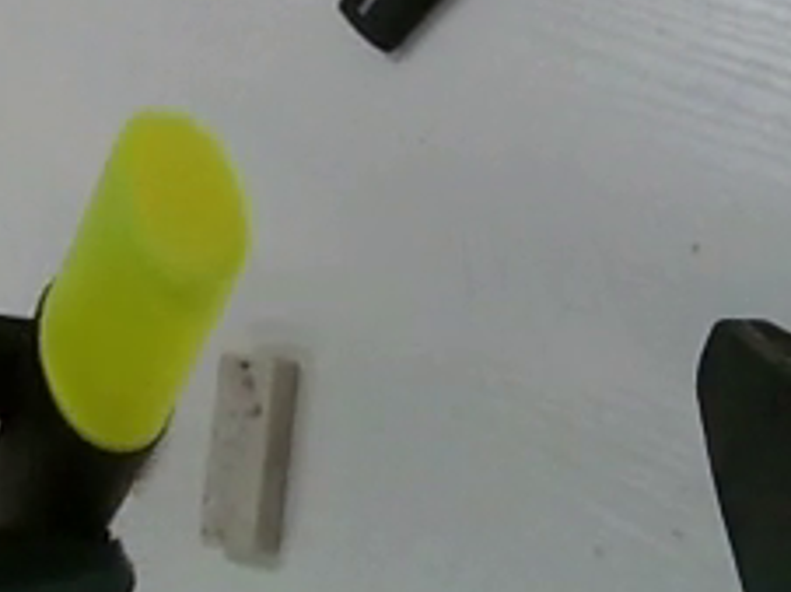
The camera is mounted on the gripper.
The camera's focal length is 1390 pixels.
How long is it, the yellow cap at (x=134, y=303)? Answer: 3.7 cm, roughly.
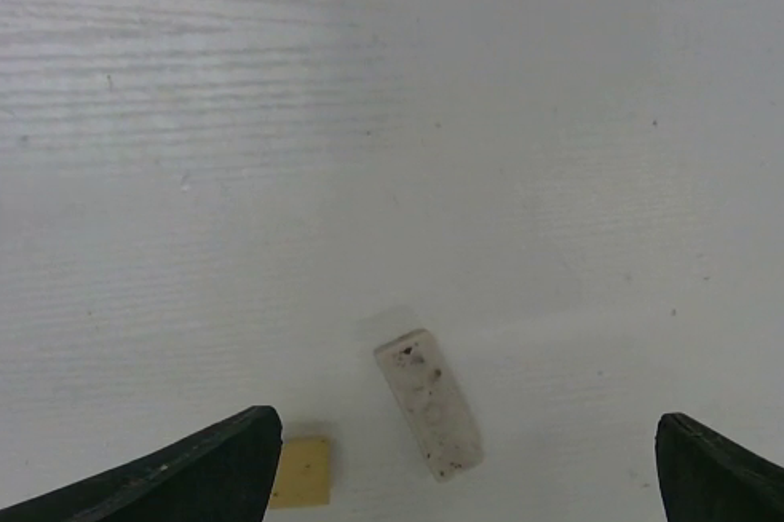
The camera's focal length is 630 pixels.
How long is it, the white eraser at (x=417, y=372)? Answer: 5.4 cm, roughly.
